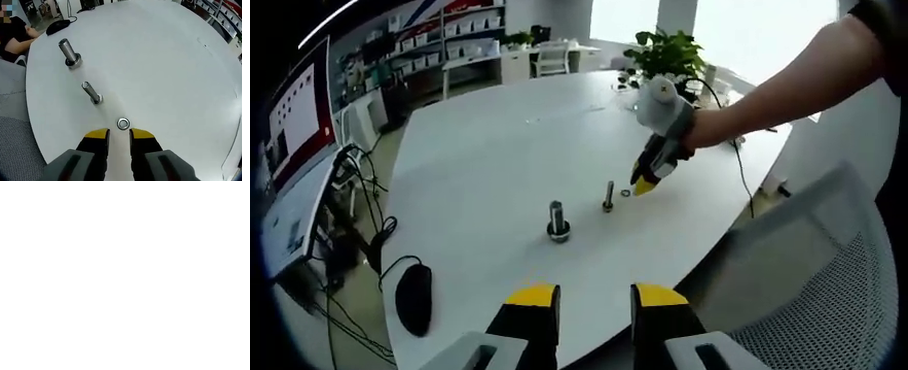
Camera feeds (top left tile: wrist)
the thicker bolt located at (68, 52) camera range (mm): 152
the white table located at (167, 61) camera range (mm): 188
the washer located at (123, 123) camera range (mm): 144
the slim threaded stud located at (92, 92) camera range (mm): 128
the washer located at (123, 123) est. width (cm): 2
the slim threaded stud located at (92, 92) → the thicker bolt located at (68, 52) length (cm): 9
